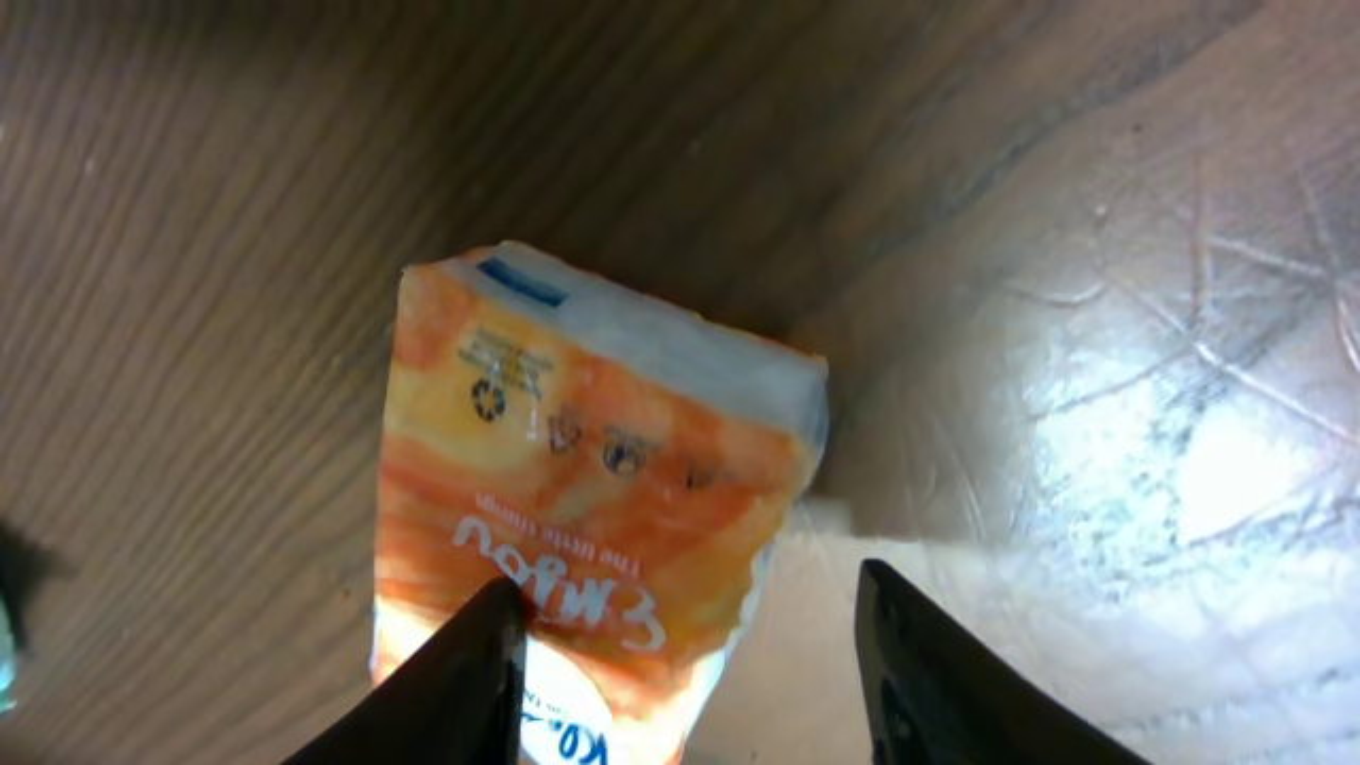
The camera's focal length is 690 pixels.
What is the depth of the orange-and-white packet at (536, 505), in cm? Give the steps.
Real size: about 5.2 cm
Endpoints: (382, 446), (760, 592)
Size in pixels = sqrt((760 - 382)^2 + (592 - 446)^2) = 405 px
Depth = focal length * real size / size in pixels = 690 * 5.2 / 405 = 8.9 cm
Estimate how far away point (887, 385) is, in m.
0.10
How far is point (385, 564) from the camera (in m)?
0.10
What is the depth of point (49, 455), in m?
0.15
